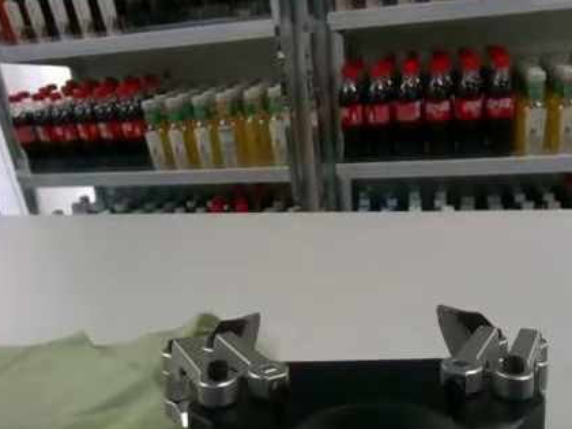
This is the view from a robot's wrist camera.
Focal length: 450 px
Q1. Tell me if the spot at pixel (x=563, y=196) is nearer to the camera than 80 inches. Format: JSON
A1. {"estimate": true}

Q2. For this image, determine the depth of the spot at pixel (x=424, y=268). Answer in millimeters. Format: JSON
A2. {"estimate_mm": 465}

